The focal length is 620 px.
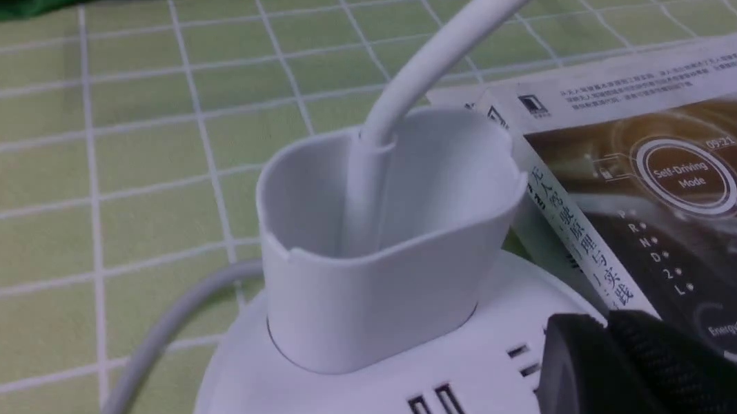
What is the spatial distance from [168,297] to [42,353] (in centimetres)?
4.3

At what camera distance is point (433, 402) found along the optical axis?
17.3 centimetres

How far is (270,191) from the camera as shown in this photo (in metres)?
0.150

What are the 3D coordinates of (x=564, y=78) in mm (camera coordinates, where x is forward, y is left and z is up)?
(267, -84, 55)

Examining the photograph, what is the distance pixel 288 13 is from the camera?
0.352 meters

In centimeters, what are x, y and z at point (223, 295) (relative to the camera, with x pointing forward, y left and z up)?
(22.4, 5.2, -3.2)

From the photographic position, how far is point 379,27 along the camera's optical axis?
1.136 ft

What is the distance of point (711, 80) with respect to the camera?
0.890ft

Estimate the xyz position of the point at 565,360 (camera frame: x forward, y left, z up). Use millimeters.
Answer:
(103, -32, -25)

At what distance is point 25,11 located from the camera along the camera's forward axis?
33.7 centimetres

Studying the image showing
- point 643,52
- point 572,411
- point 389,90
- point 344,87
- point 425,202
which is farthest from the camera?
point 643,52

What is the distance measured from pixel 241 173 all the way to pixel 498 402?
146mm

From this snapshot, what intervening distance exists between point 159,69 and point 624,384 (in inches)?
10.92

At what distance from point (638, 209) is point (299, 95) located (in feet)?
0.536

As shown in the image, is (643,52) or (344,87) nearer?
(344,87)

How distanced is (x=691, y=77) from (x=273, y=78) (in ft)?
0.627

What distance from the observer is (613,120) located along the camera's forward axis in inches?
9.83

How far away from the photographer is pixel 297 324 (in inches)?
6.37

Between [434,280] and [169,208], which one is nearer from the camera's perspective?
[434,280]

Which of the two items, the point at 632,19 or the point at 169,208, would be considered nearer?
the point at 169,208

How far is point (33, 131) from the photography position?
0.277 meters

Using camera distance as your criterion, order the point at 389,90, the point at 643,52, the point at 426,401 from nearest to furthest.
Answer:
the point at 389,90 → the point at 426,401 → the point at 643,52

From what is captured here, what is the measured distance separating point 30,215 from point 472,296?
6.95 inches
